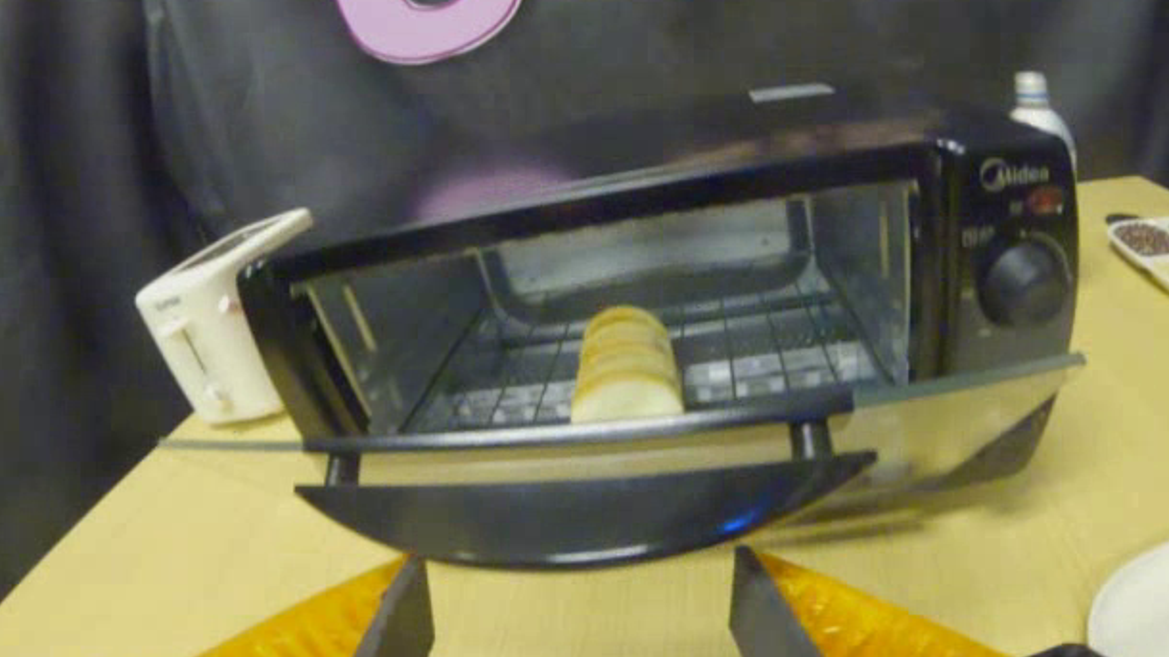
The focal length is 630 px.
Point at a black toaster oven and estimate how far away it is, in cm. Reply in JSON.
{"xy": [687, 294], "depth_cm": 45.7}
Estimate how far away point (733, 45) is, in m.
0.623
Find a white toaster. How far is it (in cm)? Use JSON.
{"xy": [215, 322], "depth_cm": 49.5}
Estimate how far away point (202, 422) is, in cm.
58.6
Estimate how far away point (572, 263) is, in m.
0.470
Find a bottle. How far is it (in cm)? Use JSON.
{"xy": [1037, 106], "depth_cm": 35.7}
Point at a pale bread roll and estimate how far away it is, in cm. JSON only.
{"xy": [627, 364], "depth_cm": 28.3}
